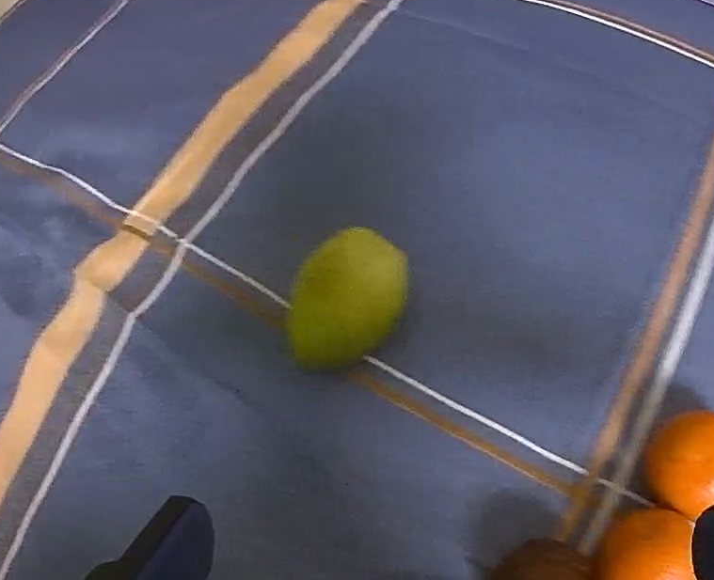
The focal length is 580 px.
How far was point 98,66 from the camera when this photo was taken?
1.145ft

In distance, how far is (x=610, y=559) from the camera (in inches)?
5.32

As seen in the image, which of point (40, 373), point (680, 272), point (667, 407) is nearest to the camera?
point (667, 407)

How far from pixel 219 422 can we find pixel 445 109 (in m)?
0.168

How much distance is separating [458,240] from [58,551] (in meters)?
0.206

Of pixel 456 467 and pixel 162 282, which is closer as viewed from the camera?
pixel 456 467

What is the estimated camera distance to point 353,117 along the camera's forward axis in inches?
10.47

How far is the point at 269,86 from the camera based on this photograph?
290 millimetres

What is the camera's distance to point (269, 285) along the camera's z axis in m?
0.230

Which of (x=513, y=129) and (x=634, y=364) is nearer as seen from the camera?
(x=634, y=364)

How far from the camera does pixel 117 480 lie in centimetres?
20.4

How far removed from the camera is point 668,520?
0.441 ft

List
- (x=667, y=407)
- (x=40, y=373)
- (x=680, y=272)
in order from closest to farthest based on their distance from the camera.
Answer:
(x=667, y=407)
(x=680, y=272)
(x=40, y=373)

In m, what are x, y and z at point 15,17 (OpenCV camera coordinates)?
(-0.345, -0.269, 0.452)

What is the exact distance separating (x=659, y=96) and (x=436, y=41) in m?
0.117

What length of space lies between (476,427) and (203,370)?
0.348 ft

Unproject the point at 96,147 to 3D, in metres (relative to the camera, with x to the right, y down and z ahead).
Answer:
(-0.151, -0.082, 0.302)

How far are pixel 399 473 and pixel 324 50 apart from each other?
0.736 ft

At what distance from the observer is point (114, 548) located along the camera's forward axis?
0.629ft

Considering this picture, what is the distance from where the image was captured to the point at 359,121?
0.865ft

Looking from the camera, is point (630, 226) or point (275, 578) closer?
point (275, 578)

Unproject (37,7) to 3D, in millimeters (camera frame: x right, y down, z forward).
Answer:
(-317, -272, 447)

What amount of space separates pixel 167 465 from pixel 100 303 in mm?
86
